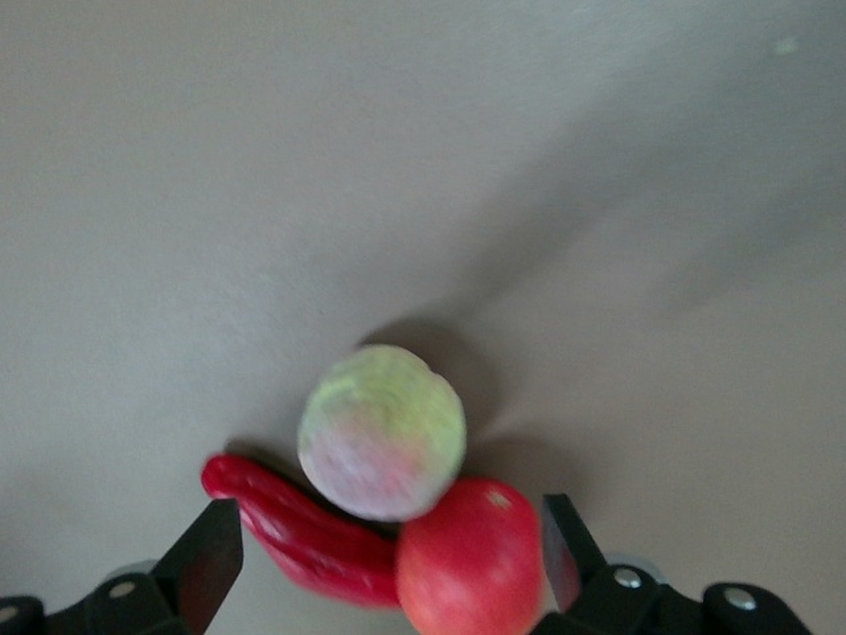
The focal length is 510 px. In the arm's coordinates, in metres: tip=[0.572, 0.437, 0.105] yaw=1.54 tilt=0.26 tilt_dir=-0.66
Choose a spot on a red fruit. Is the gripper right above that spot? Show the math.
Red fruit: at (468, 556)
Spot straight below the gripper: (420, 416)
Gap right in the image ≈ 0.023 m
Gap up in the image ≈ -0.060 m
Image right, in the arm's axes = (cos(yaw), sin(yaw)) = (cos(1.54), sin(1.54)) = (0.031, 1.000)
Image up, in the arm's axes = (-sin(yaw), cos(yaw)) = (-1.000, 0.031)
Move = gap right × image right + gap up × image up = 0.023 × (0.031, 1.000) + (-0.060) × (-1.000, 0.031) = (0.061, 0.021) m
Target = tip + move = (0.572, 0.437) + (0.061, 0.021) = (0.633, 0.458) m
Length of the move = √(0.061² + 0.021²) = 0.065 m
Lined up (within 0.02 m)? 0.065 ≥ 0.02, so no
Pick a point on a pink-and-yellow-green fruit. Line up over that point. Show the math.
Pink-and-yellow-green fruit: at (384, 430)
Spot straight below the gripper: (420, 416)
Gap right in the image ≈ -0.013 m
Gap up in the image ≈ -0.001 m
Image right, in the arm's axes = (cos(yaw), sin(yaw)) = (cos(1.54), sin(1.54)) = (0.031, 1.000)
Image up, in the arm's axes = (-sin(yaw), cos(yaw)) = (-1.000, 0.031)
Move = gap right × image right + gap up × image up = -0.013 × (0.031, 1.000) + (-0.001) × (-1.000, 0.031) = (0.001, -0.013) m
Target = tip + move = (0.572, 0.437) + (0.001, -0.013) = (0.573, 0.424) m
Length of the move = √(0.001² + (-0.013)²) = 0.013 m
Lined up already (within 0.02 m)? 0.013 < 0.02, so yes
